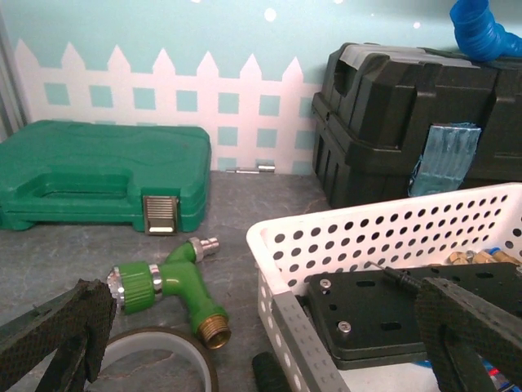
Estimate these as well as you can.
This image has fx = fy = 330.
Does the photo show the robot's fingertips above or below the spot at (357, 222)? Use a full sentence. The robot's fingertips appear below the spot at (357, 222) in the photo.
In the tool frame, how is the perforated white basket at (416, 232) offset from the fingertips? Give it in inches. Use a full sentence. Shift 5.0 inches to the right, 2.9 inches down and 7.2 inches forward.
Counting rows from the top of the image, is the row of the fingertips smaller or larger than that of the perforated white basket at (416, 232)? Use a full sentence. The row number is larger for the fingertips.
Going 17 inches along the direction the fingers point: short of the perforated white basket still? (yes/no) no
